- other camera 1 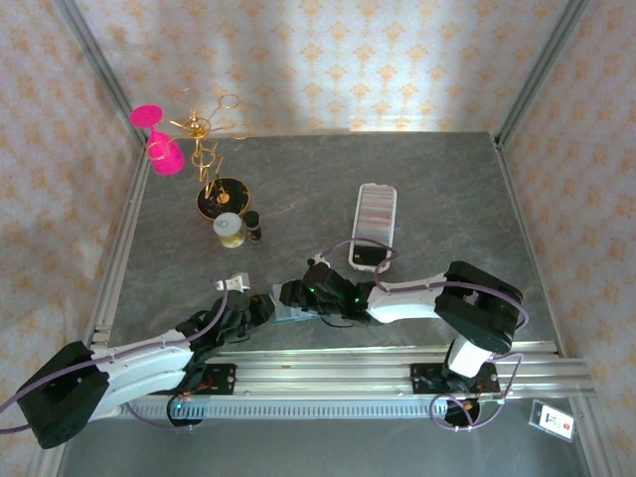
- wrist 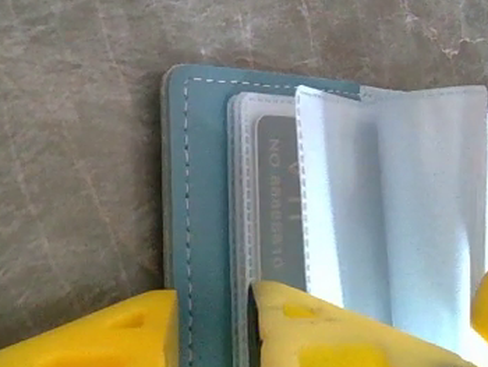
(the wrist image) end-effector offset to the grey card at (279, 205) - right: 1 cm, up: 1 cm, forward: 2 cm
